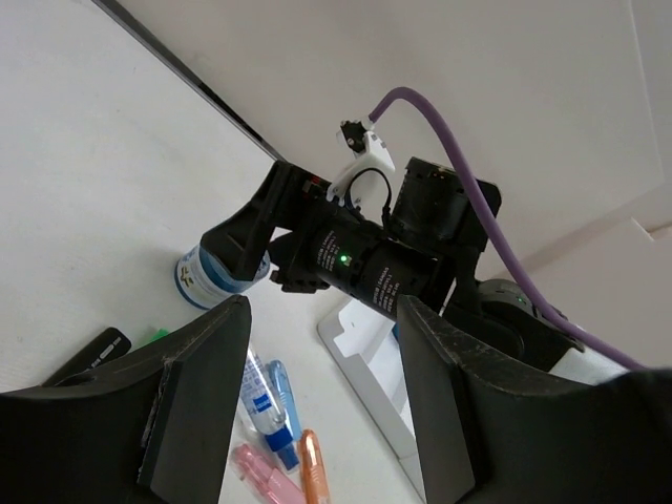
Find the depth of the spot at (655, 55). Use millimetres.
638 millimetres

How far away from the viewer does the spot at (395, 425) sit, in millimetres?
543 millimetres

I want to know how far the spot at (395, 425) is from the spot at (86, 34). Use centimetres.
61.3 centimetres

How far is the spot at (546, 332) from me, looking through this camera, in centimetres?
25.2 centimetres

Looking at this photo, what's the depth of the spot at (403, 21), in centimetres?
58.9 centimetres

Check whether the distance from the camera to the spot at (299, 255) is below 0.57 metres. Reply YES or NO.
YES

